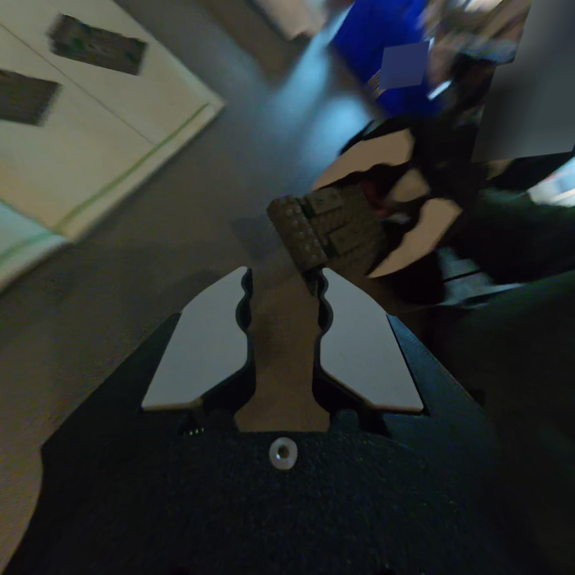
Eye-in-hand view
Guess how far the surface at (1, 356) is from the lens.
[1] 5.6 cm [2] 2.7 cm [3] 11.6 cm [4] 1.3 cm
[3] 11.6 cm

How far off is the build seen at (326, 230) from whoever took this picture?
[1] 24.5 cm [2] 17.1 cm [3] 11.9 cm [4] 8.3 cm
[2] 17.1 cm

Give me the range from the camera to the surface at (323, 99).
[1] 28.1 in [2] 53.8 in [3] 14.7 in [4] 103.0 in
[3] 14.7 in

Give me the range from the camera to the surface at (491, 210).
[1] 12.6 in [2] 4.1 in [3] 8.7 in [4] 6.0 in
[1] 12.6 in

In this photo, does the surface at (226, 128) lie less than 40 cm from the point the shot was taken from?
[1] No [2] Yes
[2] Yes

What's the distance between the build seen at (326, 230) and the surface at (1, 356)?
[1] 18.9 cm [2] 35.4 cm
[1] 18.9 cm

